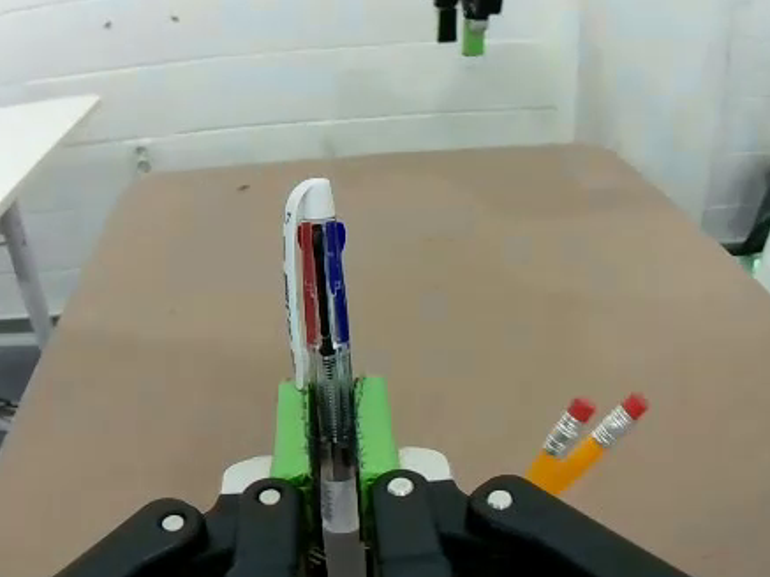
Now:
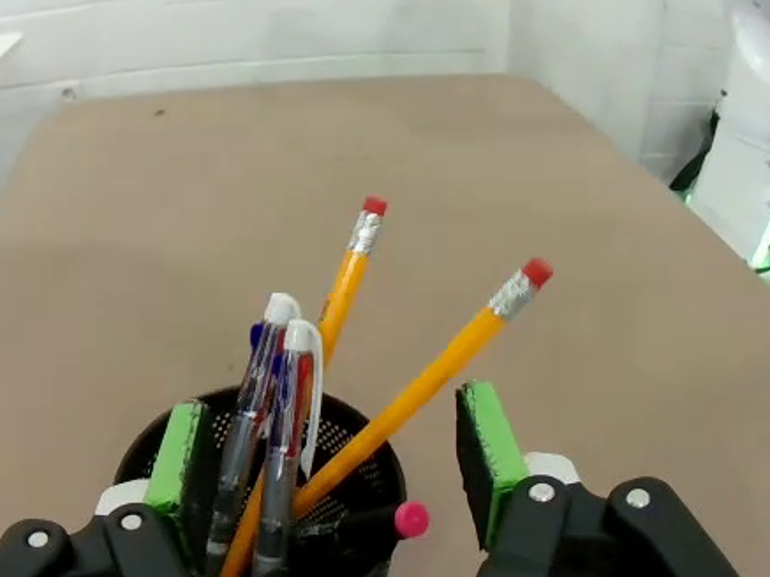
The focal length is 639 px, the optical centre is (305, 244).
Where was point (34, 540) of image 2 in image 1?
on the gripper
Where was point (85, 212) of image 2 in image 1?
[172, 293]
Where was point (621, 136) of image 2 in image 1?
[688, 190]
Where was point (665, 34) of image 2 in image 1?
[729, 85]
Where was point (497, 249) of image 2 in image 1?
[578, 336]
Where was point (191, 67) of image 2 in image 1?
[262, 127]
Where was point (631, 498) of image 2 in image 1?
on the gripper
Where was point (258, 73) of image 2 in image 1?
[329, 133]
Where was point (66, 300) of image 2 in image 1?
[157, 385]
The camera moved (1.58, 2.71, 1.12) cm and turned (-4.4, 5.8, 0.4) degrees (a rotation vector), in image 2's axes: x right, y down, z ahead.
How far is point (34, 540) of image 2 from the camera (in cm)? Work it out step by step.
Same point in image 1: it moves with the camera, so can't triangulate
Depth ≈ 9.4 cm
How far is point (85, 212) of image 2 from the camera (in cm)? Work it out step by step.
Same point in image 1: (172, 293)
Lens distortion: too large to triangulate
Depth ≈ 49.1 cm
